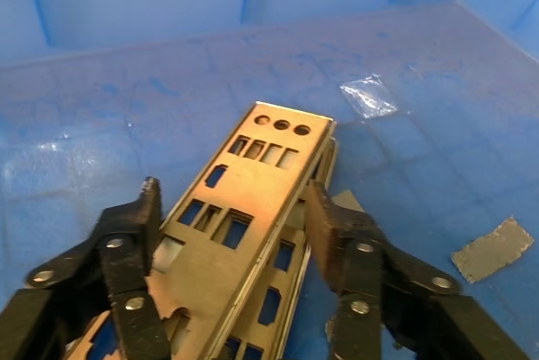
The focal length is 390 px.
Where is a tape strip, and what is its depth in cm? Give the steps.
Pixel: (492, 247)
Edges: (484, 236), (503, 266)
Size in pixels = √((503 − 484)² + (266 − 236)²) = 36 px
Real size ≈ 1.6 cm
Distance = focal length × real size ÷ size in pixels = 390 × 1.6 ÷ 36 = 17.3 cm
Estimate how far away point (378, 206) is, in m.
0.19
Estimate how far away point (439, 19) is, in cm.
30.0
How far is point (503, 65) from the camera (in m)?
0.27
